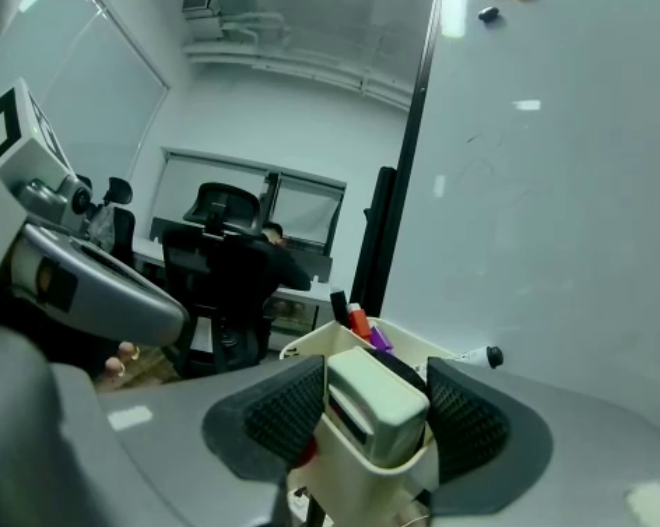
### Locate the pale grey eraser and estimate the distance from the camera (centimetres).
(375, 413), 6.9 cm

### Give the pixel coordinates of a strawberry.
I can't see the strawberry here.

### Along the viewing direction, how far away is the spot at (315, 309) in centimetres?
Depth: 231.1 cm.

